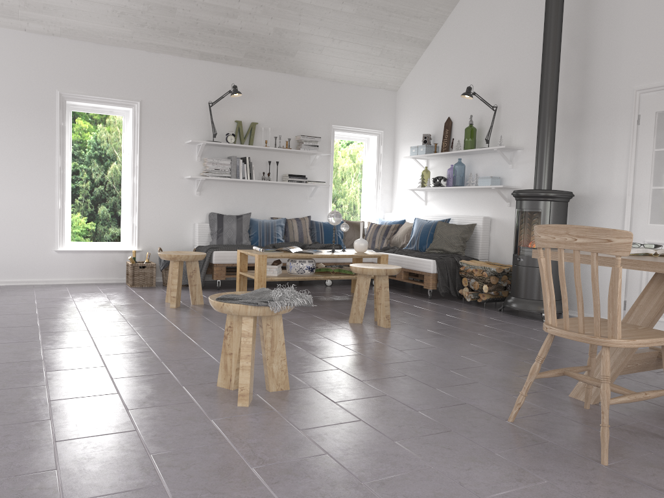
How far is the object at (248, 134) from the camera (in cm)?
711.2
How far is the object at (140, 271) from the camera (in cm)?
636.9
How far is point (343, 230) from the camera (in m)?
6.125
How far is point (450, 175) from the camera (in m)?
6.829
